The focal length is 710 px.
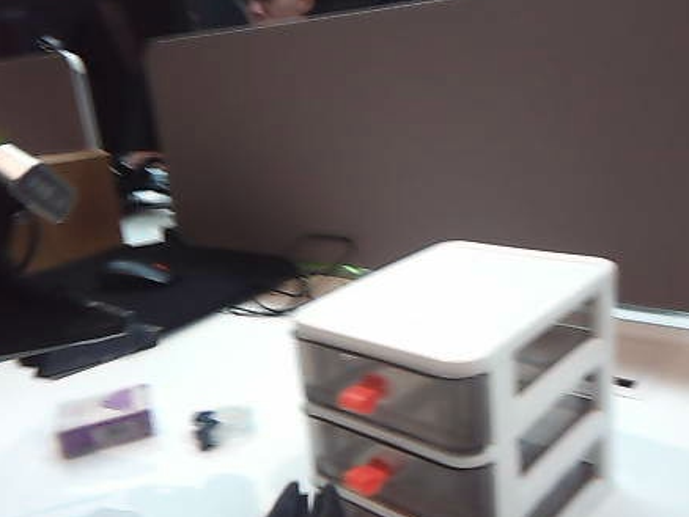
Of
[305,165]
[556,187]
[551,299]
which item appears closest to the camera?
[551,299]

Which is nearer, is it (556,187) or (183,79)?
(556,187)

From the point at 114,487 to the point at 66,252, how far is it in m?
0.719

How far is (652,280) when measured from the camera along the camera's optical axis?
27.13 inches

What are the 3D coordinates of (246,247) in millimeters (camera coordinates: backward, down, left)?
(-1089, -17, 148)

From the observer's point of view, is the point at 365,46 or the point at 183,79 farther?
the point at 183,79

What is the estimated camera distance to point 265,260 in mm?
1029

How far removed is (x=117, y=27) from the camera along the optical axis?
1.349 meters

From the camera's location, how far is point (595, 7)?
0.643 metres

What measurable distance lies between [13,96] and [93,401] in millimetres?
858

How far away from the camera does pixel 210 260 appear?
1.067 metres

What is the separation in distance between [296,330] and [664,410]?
32.6 centimetres

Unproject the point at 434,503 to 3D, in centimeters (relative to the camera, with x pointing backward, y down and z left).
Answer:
(-37.7, 12.8, -4.7)

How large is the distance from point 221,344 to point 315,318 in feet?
1.350

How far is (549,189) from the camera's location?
728mm

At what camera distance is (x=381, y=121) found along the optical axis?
84.4cm

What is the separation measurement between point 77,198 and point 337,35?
569 mm

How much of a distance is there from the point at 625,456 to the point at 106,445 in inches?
16.23

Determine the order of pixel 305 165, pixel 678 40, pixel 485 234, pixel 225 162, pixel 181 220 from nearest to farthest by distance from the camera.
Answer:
1. pixel 678 40
2. pixel 485 234
3. pixel 305 165
4. pixel 225 162
5. pixel 181 220

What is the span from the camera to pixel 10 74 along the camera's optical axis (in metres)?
1.285

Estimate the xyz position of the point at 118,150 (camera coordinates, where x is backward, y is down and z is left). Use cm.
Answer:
(-142.5, -21.4, 44.2)

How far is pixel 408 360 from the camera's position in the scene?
0.354m

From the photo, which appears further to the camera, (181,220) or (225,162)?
(181,220)
